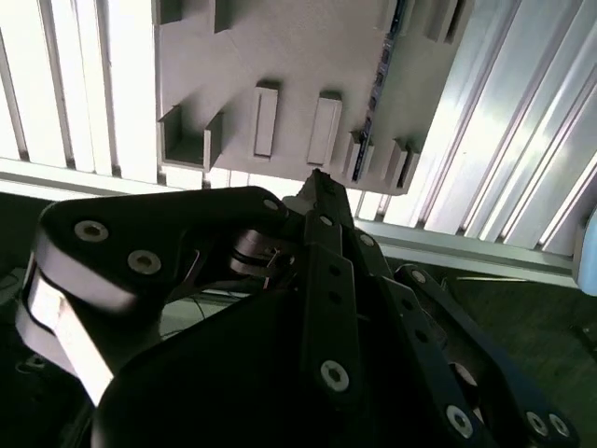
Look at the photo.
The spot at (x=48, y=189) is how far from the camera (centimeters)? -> Close to 33.2 cm.
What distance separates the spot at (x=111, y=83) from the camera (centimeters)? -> 28.2 cm from the camera.
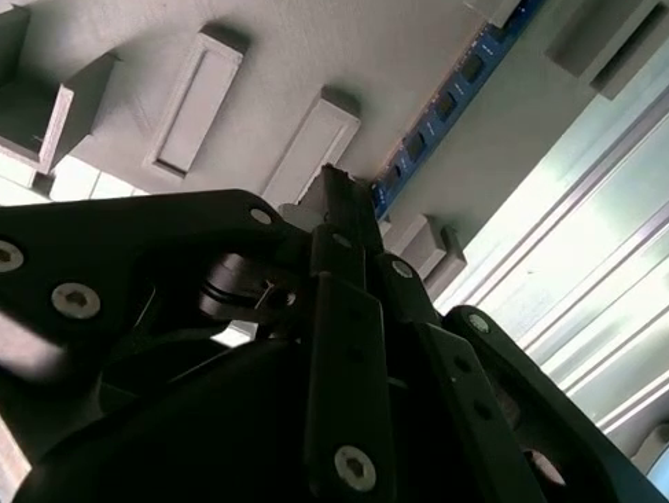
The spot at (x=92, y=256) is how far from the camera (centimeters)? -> Close to 8.1 cm.
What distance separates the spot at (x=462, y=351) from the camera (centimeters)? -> 10.1 cm from the camera.
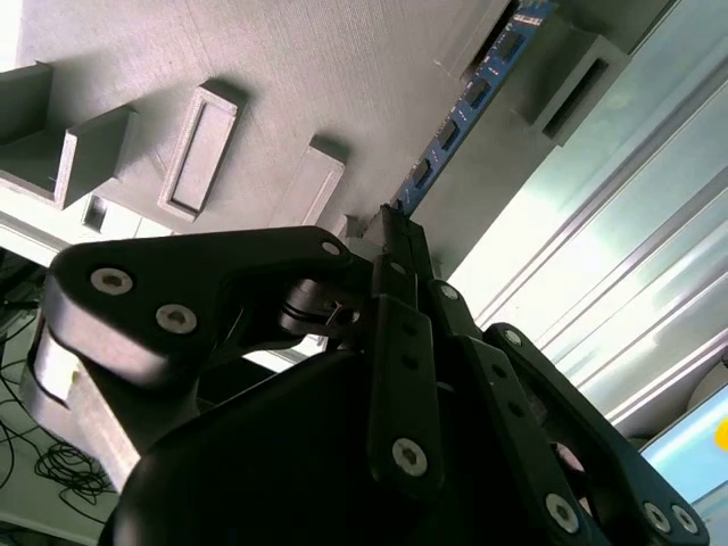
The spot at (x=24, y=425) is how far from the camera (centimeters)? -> Close to 145.5 cm.
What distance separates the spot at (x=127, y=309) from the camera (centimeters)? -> 6.9 cm from the camera.
